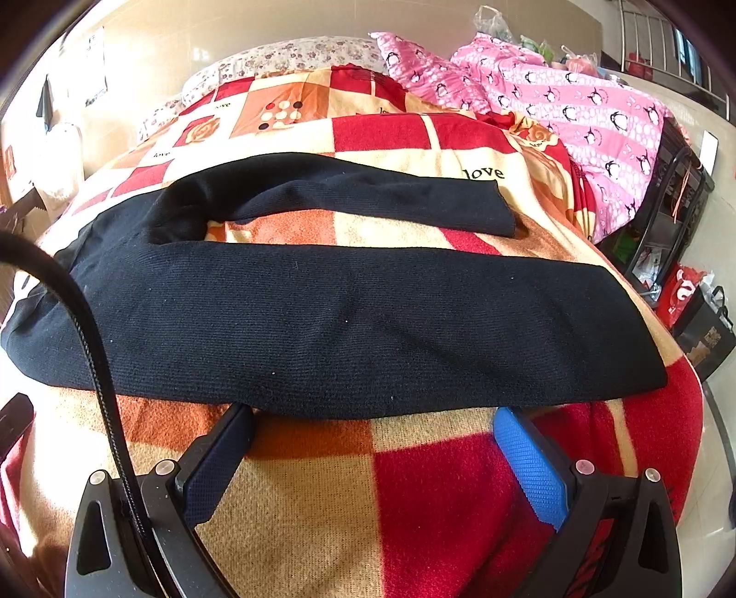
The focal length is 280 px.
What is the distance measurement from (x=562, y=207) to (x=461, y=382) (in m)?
0.454

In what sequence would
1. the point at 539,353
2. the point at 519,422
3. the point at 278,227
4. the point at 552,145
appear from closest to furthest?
1. the point at 519,422
2. the point at 539,353
3. the point at 278,227
4. the point at 552,145

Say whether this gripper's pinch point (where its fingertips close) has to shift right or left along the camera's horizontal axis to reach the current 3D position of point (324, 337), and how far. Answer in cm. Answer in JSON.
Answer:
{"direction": "left", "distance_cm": 2.0}

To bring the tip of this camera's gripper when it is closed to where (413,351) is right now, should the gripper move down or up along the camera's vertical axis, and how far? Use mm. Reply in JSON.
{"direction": "up", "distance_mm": 26}

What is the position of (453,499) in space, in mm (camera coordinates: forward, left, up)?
(92, -32, -68)

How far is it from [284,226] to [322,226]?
3.0cm

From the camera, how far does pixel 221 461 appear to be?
0.077m

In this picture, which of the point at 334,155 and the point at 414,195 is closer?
the point at 414,195

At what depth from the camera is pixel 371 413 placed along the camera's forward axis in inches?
4.26

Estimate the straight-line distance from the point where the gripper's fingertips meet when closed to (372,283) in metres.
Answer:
0.056

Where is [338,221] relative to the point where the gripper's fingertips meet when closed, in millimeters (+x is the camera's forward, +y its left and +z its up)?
(79, 26, 117)

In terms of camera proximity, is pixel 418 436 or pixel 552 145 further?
pixel 552 145

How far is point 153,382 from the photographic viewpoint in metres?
0.093

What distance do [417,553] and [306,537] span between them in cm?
4.2

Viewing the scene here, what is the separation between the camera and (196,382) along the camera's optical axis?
0.098m

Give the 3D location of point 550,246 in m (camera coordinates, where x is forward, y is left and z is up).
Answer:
(0.205, -0.158, 0.069)

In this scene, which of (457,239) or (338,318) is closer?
(338,318)

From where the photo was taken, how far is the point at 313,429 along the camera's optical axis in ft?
0.359

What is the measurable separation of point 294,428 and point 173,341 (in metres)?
0.068

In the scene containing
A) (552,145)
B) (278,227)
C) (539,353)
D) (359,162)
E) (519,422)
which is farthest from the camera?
(552,145)

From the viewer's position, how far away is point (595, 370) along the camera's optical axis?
0.109 meters

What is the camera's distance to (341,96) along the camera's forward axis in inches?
24.72

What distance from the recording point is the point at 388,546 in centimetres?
8.0

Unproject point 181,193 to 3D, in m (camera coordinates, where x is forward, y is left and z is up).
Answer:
(0.176, 0.158, 0.109)

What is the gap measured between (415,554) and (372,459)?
0.043 m

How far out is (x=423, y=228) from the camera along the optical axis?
0.688 ft

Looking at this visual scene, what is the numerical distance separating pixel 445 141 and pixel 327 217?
0.231m
